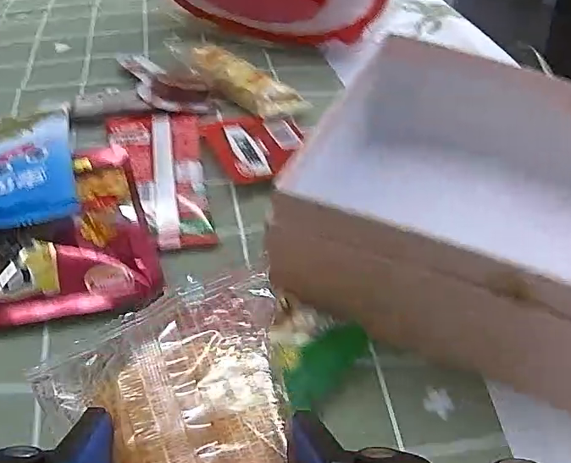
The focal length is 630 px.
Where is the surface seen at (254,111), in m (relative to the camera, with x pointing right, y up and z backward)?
(-0.020, 0.082, -0.425)

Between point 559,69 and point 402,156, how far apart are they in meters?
2.22

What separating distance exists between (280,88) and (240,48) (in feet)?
0.38

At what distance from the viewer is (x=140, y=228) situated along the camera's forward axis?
0.32 meters

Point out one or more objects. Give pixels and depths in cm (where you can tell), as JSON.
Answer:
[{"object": "open pink box", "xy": [495, 228], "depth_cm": 35.7}, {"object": "clear-wrapped bread bun", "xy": [207, 448]}]

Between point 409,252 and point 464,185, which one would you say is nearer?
point 409,252

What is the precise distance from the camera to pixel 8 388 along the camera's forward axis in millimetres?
252

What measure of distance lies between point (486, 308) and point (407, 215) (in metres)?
0.11

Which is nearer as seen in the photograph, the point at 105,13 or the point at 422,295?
the point at 422,295

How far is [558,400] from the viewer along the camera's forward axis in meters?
0.26

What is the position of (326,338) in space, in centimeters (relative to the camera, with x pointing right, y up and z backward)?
(1.8, -4.5, -26.3)

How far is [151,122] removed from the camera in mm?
411

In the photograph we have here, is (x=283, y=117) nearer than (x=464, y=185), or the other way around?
(x=464, y=185)

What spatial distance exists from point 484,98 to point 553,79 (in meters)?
0.05

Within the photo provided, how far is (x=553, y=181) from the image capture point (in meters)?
0.40

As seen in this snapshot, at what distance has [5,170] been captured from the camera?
32.6 centimetres

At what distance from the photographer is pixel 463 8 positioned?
107.79 inches

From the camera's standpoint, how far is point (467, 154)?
0.41 m
